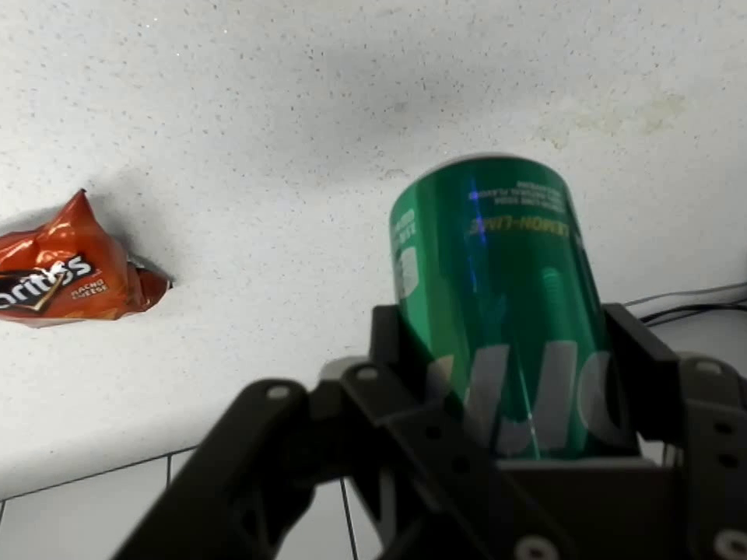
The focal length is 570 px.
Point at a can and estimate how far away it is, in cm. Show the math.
Location: (498, 264)
Endpoints: (415, 339), (595, 288)
Size in the image = sqrt((595 - 415)^2 + (339 - 288)^2) = 187 px
Physical size ≈ 4.8 cm
Distance = focal length * physical size / size in the image = 570 * 4.8 / 187 = 14.6 cm
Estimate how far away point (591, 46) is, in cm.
43.3
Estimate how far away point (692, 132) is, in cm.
51.9
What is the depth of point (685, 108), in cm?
49.7
